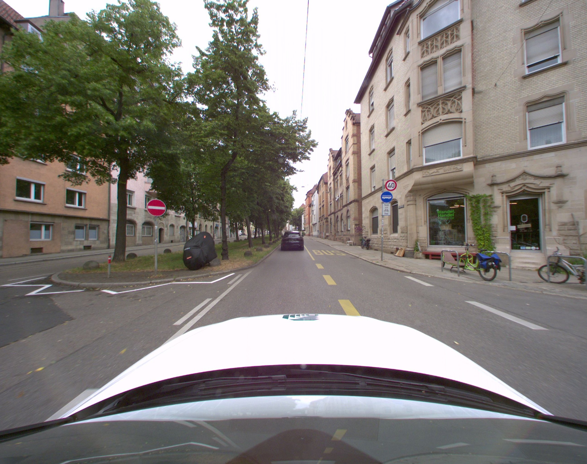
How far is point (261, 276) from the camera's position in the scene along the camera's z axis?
7715mm

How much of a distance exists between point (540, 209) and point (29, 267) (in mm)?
24736

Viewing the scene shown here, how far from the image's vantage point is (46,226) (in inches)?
668

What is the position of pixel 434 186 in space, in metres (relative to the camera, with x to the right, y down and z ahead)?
(7.33, -2.32, 11.72)

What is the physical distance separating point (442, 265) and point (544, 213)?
5.59 m

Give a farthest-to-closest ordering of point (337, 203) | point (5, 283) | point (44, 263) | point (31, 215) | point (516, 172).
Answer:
point (337, 203)
point (31, 215)
point (44, 263)
point (516, 172)
point (5, 283)

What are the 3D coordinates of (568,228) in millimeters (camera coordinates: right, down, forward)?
(11084, -97, 8989)

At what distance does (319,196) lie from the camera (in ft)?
176

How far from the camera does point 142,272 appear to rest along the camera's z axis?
834cm

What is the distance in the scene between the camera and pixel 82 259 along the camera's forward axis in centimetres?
1476

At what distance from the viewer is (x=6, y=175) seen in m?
14.1

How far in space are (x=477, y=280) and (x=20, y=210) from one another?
25822 mm

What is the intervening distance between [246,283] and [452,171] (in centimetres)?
1104

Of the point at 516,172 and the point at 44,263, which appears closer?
the point at 516,172

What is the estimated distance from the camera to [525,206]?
14.6m

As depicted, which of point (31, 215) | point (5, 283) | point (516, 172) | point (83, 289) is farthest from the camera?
point (31, 215)

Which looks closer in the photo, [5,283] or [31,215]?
[5,283]

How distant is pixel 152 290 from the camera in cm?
611

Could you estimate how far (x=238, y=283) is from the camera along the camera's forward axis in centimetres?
652

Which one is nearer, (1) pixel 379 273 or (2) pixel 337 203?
(1) pixel 379 273

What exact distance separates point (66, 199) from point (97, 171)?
15.1 m

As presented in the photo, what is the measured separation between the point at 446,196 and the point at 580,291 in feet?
22.7

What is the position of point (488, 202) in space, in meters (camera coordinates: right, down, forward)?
(9.24, -1.33, 10.62)
